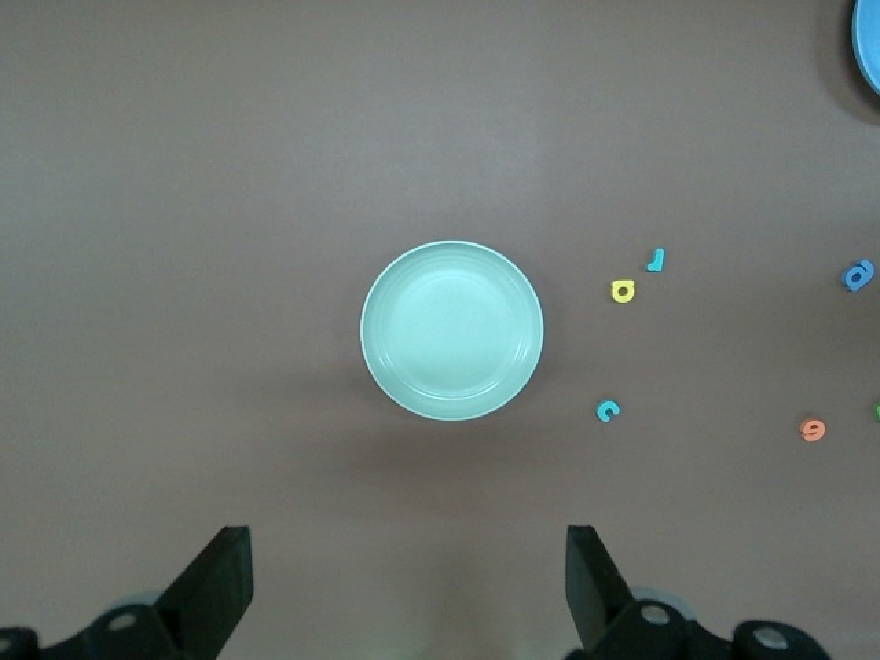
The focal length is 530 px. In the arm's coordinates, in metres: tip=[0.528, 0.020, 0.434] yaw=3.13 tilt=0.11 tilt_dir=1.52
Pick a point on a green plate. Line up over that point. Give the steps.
Green plate: pixel (453, 330)
Spot straight below the gripper: (436, 315)
Gap right in the image ≈ 0.018 m
Gap up in the image ≈ -0.018 m
Image right, in the arm's axes = (cos(yaw), sin(yaw)) = (cos(3.13), sin(3.13)) = (-1.000, 0.012)
Image up, in the arm's axes = (-sin(yaw), cos(yaw)) = (-0.012, -1.000)
Move = gap right × image right + gap up × image up = 0.018 × (-1.000, 0.012) + (-0.018) × (-0.012, -1.000) = (-0.018, 0.018) m
Target = tip + move = (0.528, 0.020) + (-0.018, 0.018) = (0.510, 0.038) m
Length of the move = √((-0.018)² + 0.018²) = 0.025 m
Already lined up (within 0.02 m)? 0.025 ≥ 0.02, so no
